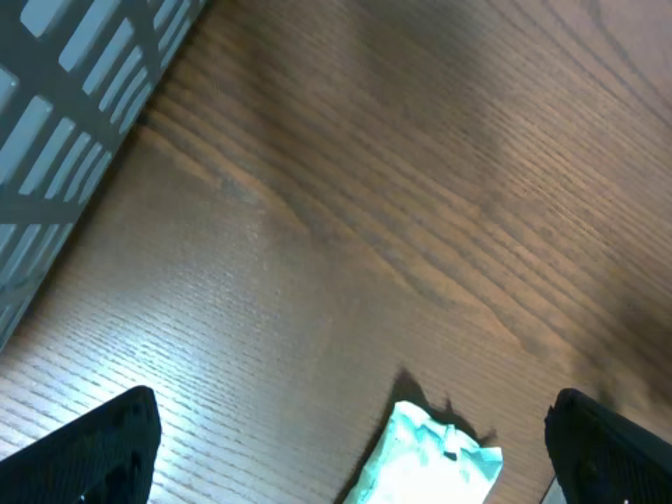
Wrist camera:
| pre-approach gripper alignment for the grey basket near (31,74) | Left: 74 millimeters; up: 63 millimeters |
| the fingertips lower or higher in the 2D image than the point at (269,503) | Higher |
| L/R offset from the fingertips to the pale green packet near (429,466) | Right: 47 millimeters |
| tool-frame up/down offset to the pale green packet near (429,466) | Down: 157 millimeters |
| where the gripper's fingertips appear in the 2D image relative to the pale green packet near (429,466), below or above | Above |
